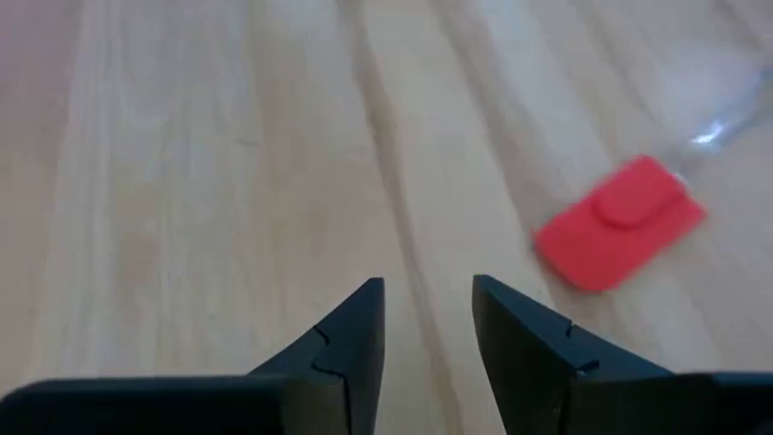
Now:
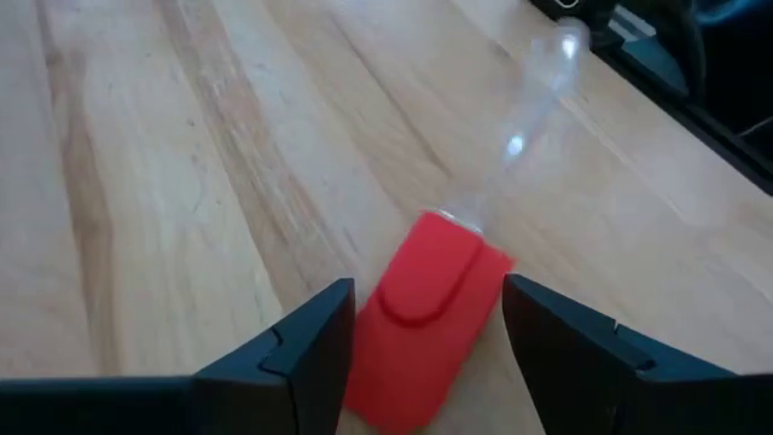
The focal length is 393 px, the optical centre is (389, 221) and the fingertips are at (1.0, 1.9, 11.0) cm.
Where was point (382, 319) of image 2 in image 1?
[591, 217]
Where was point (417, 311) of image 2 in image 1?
[622, 219]
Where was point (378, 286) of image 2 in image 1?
[592, 196]
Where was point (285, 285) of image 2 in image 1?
[515, 184]
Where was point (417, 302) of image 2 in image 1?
[623, 213]
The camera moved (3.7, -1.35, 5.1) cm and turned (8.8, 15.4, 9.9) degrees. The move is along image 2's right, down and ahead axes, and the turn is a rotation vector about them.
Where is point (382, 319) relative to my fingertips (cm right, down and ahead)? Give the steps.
Match in image 1: (591, 217)
Lens distortion: small
Corrected for the turn = (591, 217) rotated by (-8.8, -15.4, -9.9) degrees = (474, 252)
Parallax in x = 474 - 382 = 92 px
Pixels from centre = 474 - 389 = 85 px
Depth = (focal length * move right - pixels from centre * move ahead) / parallax = (393 * 3.7 - 85 * 5.1) / 92 = (1454.1 - 433.5) / 92 = 1020.6 / 92 = 11.1 cm
Right of the camera = (x - centre x) * depth / focal length = (382 - 389) * 11.1 / 393 = -0.2 cm
Down from the camera = (y - centre y) * depth / focal length = (319 - 221) * 11.1 / 393 = 2.8 cm
From the fingertips = (right, down, depth) - fingertips = (-0.2, 2.8, 11.1) - (1.0, 1.9, 11.0) = (-1.2, 0.9, 0.1) cm
Between the fingers? yes
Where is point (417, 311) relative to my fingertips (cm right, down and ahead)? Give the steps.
Match in image 1: (622, 219)
Lens distortion: small
Corrected for the turn = (622, 219) rotated by (-8.8, -15.4, -9.9) degrees = (499, 249)
Parallax in x = 499 - 417 = 82 px
Pixels from centre = 499 - 389 = 110 px
Depth = (focal length * move right - pixels from centre * move ahead) / parallax = (393 * 3.7 - 110 * 5.1) / 82 = (1454.1 - 561) / 82 = 893.1 / 82 = 10.9 cm
Right of the camera = (x - centre x) * depth / focal length = (417 - 389) * 10.9 / 393 = 0.8 cm
Down from the camera = (y - centre y) * depth / focal length = (311 - 221) * 10.9 / 393 = 2.5 cm
From the fingertips = (right, down, depth) - fingertips = (0.8, 2.5, 10.9) - (1.0, 1.9, 11.0) = (-0.2, 0.6, -0.1) cm
Between the fingers? yes
